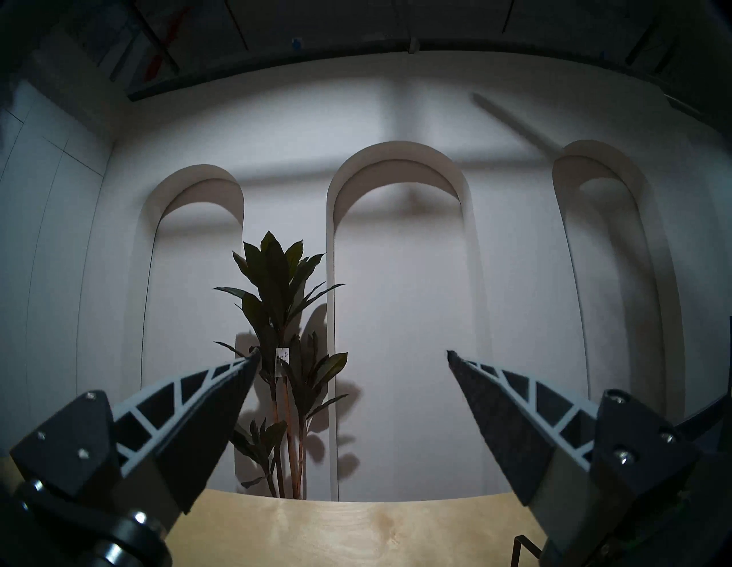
Q: The spot at (475, 249) and the plant near (277, 315): which of them is farther from the lens?
A: The spot at (475, 249)
Q: Tell me how far into the scene the spot at (425, 552) sits, measured from the camera.
A: 0.32 m
Q: Need the farther of the spot at (352, 458) and the spot at (468, 27) from the camera.
A: The spot at (468, 27)
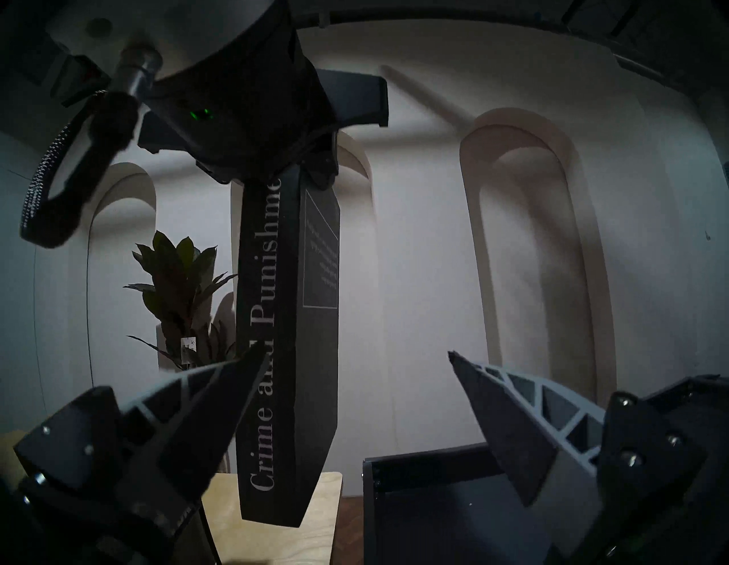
Q: The cart near (426, 466) and the book near (272, 315): which of them is farther from the lens?
A: The cart
Q: Tell me how far into the scene the spot at (288, 373) sits, measured from the camera.
A: 0.16 m
Q: Need the farther of the spot at (598, 224) and the spot at (120, 227) from the camera.
A: The spot at (120, 227)
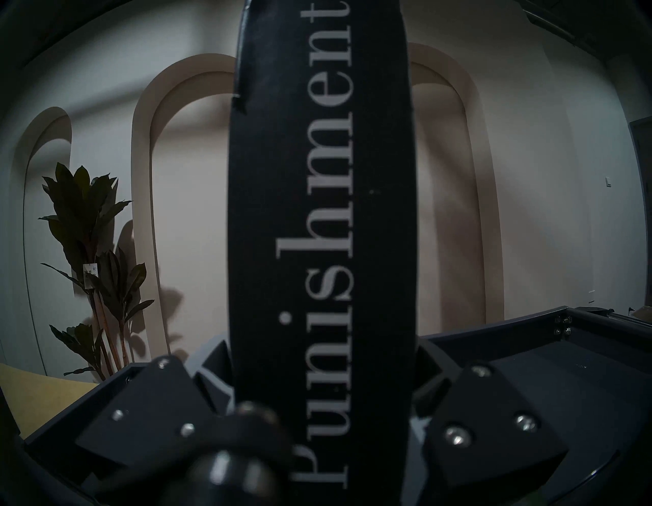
Q: The black cart near (528, 353) and the spot at (506, 216): which of them is farther from the lens?
A: The spot at (506, 216)
Q: Tell me how far into the scene the spot at (163, 243) sits, measured from the camera.
A: 1.45 m
Q: Need the farther of the spot at (212, 50) and the spot at (537, 383) from the camera.
A: The spot at (212, 50)
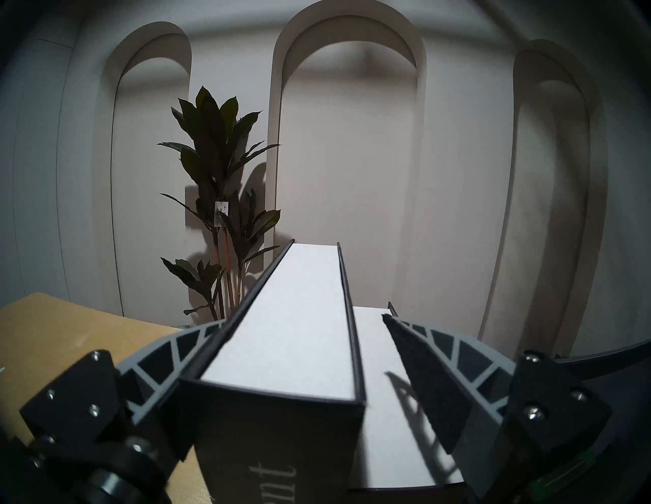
Q: Tell me how far into the scene the spot at (228, 279) sits, measured from the camera.
A: 1.34 m
